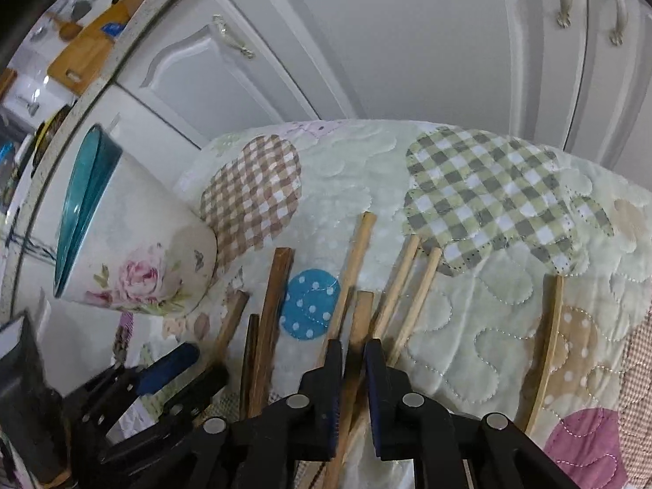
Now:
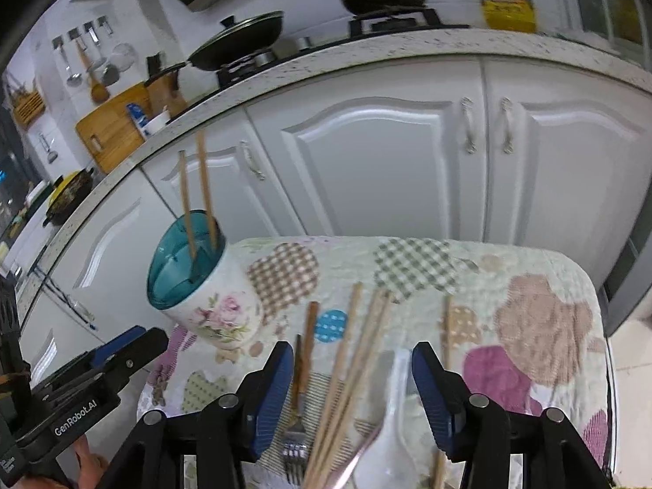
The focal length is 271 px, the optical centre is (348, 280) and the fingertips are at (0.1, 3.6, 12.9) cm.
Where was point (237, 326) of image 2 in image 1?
[163, 297]
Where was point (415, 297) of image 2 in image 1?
[487, 264]
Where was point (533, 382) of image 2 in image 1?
[628, 480]
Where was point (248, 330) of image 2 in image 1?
[187, 296]
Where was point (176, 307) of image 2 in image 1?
[63, 297]
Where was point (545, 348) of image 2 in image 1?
out of view
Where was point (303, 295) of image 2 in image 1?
[270, 231]
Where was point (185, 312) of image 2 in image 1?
[76, 299]
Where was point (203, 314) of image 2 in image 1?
[100, 297]
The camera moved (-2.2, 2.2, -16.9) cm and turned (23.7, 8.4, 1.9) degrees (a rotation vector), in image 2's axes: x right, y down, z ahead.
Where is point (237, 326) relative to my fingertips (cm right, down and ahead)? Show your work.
Match in image 1: (163, 297)
Lens distortion: too large to triangulate
Estimated depth ≈ 29.0 cm
Right of the camera ≈ -12.8 cm
Down from the camera ≈ 5.3 cm
From the fingertips = (right, down, depth) − fingertips = (-12.8, 5.3, 29.0) − (0.1, 3.6, 12.9) = (-12.9, 1.7, 16.1) cm
Is that point where the fingertips would close? no
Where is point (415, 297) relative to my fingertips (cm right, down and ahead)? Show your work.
Match in image 1: (487, 264)
Lens distortion: significant, but it mostly cancels in the depth
With the camera's turn undone = (487, 264) rotated by (-23.7, -8.4, -1.9) degrees = (447, 374)
Parallax in y = 374 − 297 = 77 px
Pixels from centre = 374 − 280 = 94 px
Depth = (focal length × move down − pixels from centre × move ahead) / parallax = (271 × 2.2 − 94 × (-16.9)) / 77 = (596.2 − (-1588.6)) / 77 = 2184.8 / 77 = 28.4 cm
Right of the camera ≈ 7.2 cm
Down from the camera ≈ 1.8 cm
From the fingertips = (right, down, depth) − fingertips = (7.2, 1.8, 28.4) − (0.1, 3.6, 12.9) = (7.1, -1.8, 15.5) cm
Is that point where the fingertips would close? no
